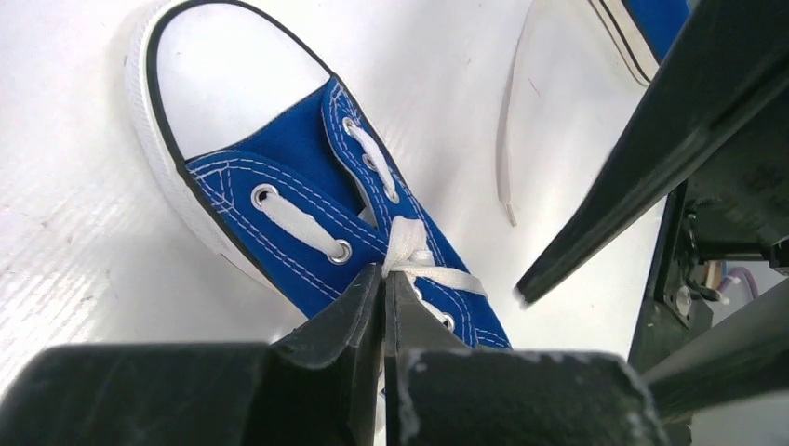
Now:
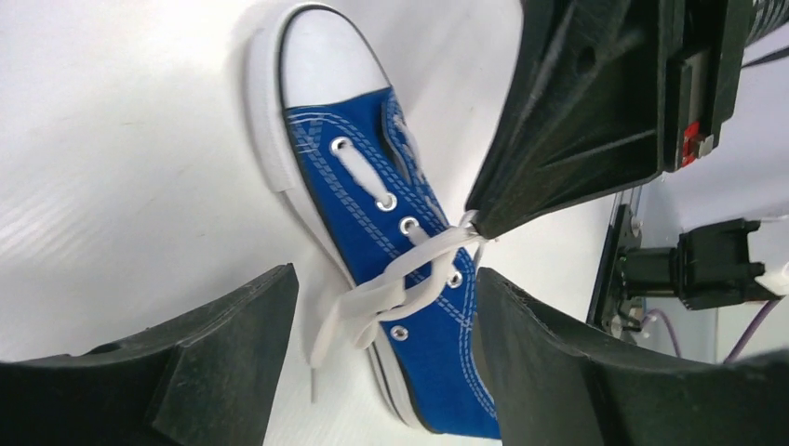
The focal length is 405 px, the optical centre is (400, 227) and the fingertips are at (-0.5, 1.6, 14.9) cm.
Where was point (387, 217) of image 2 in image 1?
[344, 272]
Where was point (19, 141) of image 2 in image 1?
out of view
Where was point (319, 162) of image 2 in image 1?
[242, 221]
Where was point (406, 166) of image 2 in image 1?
[366, 191]
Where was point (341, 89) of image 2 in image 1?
[250, 117]
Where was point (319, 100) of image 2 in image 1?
[222, 142]
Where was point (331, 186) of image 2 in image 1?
[266, 247]
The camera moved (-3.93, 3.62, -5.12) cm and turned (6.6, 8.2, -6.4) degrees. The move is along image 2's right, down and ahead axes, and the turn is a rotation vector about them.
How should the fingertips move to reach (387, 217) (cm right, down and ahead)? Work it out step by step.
Match in image 1: (344, 272)
Lens distortion: small
With the camera's turn undone = (344, 272) rotated by (-6.6, -8.2, 6.4) degrees = (274, 312)
Shift in x = 274 - 387 = -113 px
Pixels from centre = 274 - 400 = -126 px
Depth = (focal length * move right - pixels from centre * move ahead) / shift = (405 * (-3.93) - (-126) * (-5.12)) / (-113) = (-1591.65 - 645.12) / (-113) = -2236.77 / (-113) = 19.8 cm
Right of the camera = (x - centre x) * depth / focal length = (387 - 400) * 19.8 / 405 = -0.6 cm
Down from the camera = (y - centre y) * depth / focal length = (217 - 227) * 19.8 / 405 = -0.5 cm
Offset = (right, down, depth) - fingertips = (-0.6, -0.5, 19.8) - (-0.5, 1.6, 14.9) = (-0.1, -2.1, 4.9) cm
Between the fingers? no
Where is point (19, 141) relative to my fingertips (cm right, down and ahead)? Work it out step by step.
Match in image 1: out of view, so can't triangulate
Estimated depth ≈ 14.5 cm
Right of the camera ≈ -13.8 cm
Down from the camera ≈ -3.1 cm
Offset = (right, down, depth) - fingertips = (-13.8, -3.1, 14.5) - (-0.5, 1.6, 14.9) = (-13.3, -4.7, -0.4) cm
Between the fingers? no
